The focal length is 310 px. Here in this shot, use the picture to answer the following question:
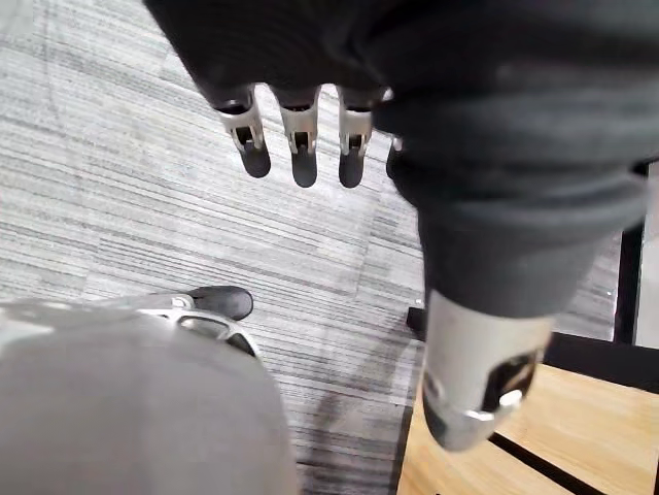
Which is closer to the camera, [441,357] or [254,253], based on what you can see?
[441,357]

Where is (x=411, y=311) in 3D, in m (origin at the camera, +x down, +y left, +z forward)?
(0.113, -0.151, 0.638)

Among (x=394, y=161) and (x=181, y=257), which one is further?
(x=181, y=257)

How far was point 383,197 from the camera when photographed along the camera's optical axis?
655 mm

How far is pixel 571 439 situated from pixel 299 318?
0.42m

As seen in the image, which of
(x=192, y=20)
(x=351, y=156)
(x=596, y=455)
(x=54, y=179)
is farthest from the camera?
(x=54, y=179)

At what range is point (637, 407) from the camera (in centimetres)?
27.0

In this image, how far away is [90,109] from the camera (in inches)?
20.63

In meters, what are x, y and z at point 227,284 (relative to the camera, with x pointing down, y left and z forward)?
(0.049, 0.197, 0.554)

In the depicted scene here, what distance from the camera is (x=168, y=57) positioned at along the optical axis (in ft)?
1.85

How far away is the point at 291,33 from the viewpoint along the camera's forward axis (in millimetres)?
66

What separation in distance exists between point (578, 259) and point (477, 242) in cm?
2.2

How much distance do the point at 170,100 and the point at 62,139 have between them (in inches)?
7.20

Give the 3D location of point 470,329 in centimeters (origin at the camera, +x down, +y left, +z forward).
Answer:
(1.7, -3.1, 7.2)

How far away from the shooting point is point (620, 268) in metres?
0.78

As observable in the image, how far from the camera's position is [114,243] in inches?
20.30

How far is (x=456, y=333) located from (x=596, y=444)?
0.34 m

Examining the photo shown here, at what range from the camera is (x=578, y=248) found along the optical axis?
61 millimetres

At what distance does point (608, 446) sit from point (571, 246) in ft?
1.14

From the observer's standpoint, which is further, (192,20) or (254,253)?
(254,253)

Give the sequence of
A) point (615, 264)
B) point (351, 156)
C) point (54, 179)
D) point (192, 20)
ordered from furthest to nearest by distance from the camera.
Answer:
1. point (615, 264)
2. point (54, 179)
3. point (351, 156)
4. point (192, 20)

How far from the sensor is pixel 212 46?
75 mm

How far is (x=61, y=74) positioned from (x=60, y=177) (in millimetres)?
178
